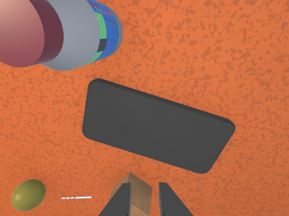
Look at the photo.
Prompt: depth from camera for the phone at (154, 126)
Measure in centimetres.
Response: It's roughly 17.3 centimetres from the lens.

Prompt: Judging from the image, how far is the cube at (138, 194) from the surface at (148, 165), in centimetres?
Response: Looks like 3.6 centimetres.

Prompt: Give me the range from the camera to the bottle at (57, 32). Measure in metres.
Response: It's roughly 0.070 metres from the lens.

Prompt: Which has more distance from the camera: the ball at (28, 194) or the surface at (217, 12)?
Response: My answer is the ball at (28, 194).

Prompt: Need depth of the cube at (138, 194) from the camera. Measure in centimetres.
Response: Maybe 19.6 centimetres.

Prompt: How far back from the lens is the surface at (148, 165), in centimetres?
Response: Approximately 20.6 centimetres.

